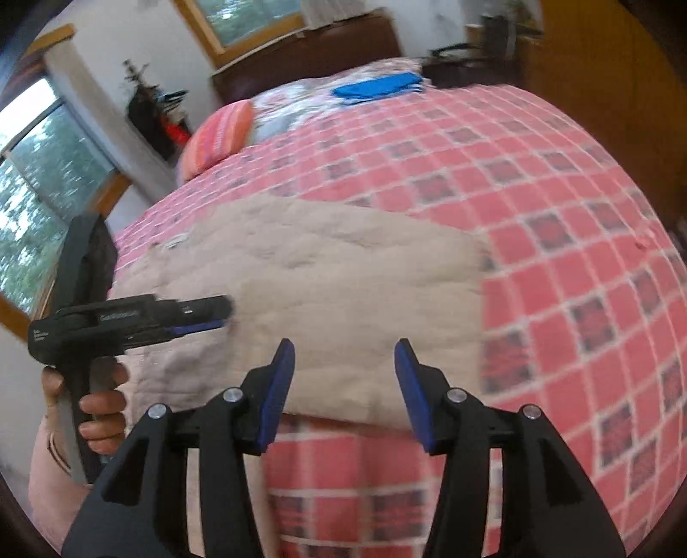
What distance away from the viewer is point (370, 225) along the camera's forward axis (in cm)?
24.5

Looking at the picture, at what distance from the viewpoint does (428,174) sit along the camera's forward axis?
276 mm

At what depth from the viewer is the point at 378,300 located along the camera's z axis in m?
0.204

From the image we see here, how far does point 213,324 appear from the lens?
0.602 ft

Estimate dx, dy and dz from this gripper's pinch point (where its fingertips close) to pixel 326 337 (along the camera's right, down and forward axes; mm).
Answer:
(-16, 5, 73)

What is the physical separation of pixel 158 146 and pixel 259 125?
3.332ft

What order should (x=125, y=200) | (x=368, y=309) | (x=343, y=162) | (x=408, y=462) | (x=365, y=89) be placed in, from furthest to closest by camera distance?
1. (x=125, y=200)
2. (x=365, y=89)
3. (x=343, y=162)
4. (x=368, y=309)
5. (x=408, y=462)

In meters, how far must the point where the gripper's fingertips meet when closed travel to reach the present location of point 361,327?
0.069

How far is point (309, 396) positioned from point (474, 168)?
29.2cm

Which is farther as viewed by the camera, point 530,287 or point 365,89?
point 365,89

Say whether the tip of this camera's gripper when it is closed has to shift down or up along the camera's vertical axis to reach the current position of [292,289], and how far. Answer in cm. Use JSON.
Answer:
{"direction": "up", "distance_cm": 3.1}

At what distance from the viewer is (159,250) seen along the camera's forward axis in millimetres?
419

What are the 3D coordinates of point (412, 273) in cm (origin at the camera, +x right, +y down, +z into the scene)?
(5.4, -0.9, 20.7)

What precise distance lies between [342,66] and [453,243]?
2.392 metres

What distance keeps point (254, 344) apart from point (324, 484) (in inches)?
5.36

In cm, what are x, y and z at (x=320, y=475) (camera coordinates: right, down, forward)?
(-1.8, 14.0, 15.5)

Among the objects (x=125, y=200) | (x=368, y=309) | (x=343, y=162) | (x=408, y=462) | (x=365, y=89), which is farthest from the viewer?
(x=125, y=200)

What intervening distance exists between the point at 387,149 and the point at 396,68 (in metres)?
1.765

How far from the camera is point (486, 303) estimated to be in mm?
177

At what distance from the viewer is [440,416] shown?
67mm

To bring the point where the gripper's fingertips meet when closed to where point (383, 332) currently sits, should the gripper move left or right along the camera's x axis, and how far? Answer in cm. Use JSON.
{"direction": "right", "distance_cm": 2.7}

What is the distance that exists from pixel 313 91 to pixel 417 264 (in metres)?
1.952

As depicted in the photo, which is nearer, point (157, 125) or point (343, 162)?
point (343, 162)

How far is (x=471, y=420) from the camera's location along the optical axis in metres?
0.060

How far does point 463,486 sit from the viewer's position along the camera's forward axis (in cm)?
4.1

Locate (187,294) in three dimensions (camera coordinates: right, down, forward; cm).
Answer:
(-21.3, 1.3, 31.1)

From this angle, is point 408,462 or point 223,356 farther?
point 223,356
